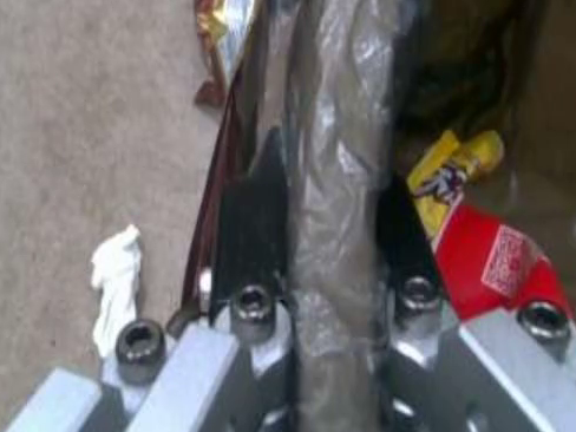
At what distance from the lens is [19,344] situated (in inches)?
17.90

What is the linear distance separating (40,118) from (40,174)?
0.05 meters

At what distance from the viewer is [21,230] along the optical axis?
0.49 metres

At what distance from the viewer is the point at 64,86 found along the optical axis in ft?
1.83

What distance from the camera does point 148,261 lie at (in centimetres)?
50.2

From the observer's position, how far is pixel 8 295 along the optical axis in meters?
0.47

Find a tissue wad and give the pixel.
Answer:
(115,281)

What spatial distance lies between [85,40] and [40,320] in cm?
23.8

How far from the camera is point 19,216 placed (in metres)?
0.50

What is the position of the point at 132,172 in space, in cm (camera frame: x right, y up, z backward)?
(-14.7, 3.1, -53.5)

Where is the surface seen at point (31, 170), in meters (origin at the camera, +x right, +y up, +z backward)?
(-0.237, 0.031, -0.518)

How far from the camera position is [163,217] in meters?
0.52

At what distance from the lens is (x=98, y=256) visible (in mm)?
475
